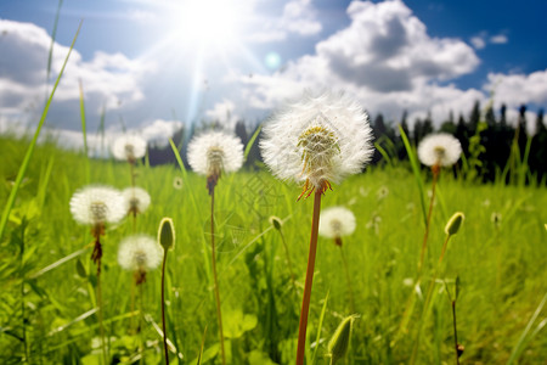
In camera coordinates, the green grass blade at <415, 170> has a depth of 37.8 cm.
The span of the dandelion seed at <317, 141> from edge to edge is 5.1 cm.
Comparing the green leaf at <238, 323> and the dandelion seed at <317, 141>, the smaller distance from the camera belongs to the dandelion seed.
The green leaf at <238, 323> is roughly 2.3 cm across.
